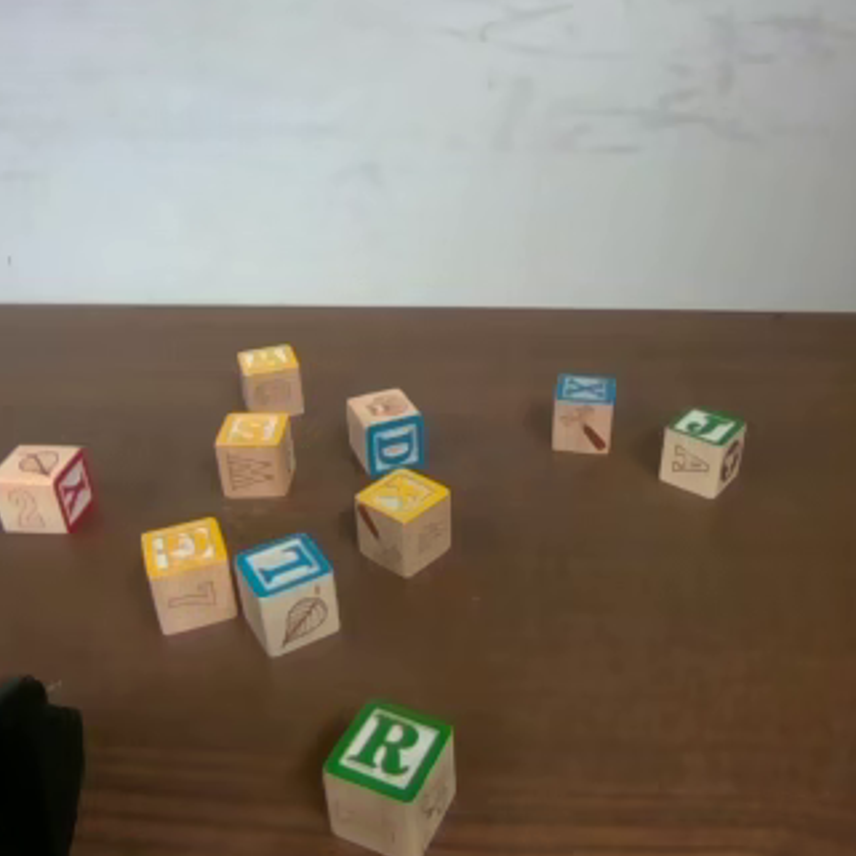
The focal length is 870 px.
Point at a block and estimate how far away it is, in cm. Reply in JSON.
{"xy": [390, 774], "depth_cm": 25.1}
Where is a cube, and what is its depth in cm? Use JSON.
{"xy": [401, 508], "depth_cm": 36.4}
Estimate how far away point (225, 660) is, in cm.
33.1
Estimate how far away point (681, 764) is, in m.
0.29
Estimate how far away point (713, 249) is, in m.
0.60
